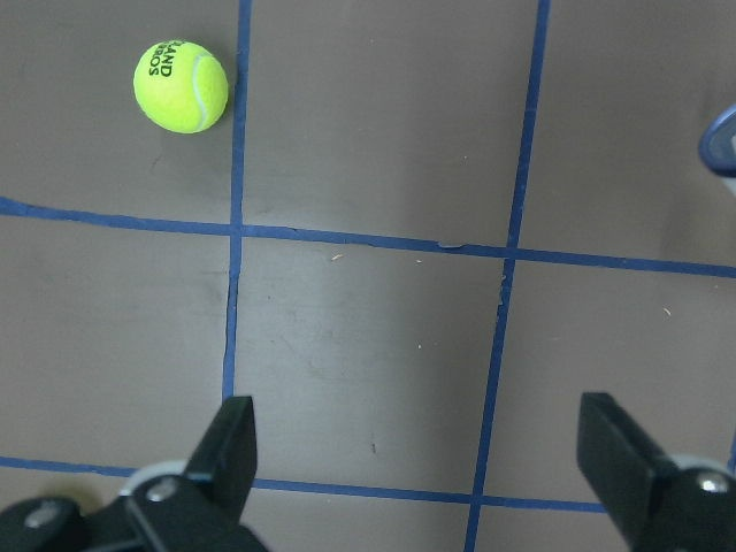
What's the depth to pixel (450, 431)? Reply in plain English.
Around 19.5 in.

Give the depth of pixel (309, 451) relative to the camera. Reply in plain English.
The camera is 19.6 in from pixel (309, 451).

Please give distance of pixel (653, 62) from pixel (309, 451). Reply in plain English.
~17.6 in

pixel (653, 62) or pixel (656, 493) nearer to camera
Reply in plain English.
Going with pixel (656, 493).

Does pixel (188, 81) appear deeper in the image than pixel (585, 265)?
No.

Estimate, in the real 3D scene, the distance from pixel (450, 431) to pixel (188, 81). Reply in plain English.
Looks like 14.4 in.

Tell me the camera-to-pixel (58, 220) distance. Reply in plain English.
Its depth is about 17.9 in.

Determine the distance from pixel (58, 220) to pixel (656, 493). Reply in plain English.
About 19.1 in.

